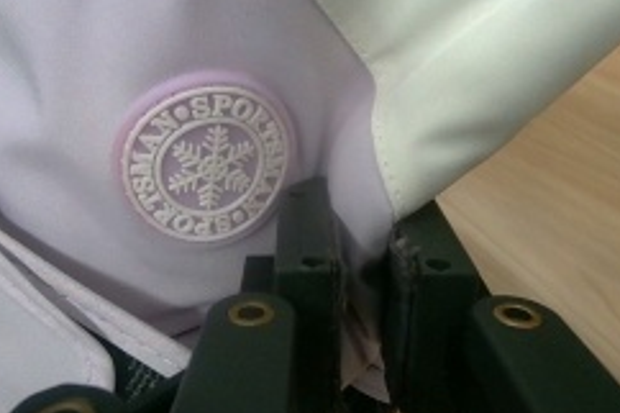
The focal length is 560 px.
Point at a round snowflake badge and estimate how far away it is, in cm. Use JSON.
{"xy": [206, 165], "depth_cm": 8.3}
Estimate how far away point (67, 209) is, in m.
0.09
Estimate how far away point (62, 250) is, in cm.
8.6
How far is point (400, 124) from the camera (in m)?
0.08
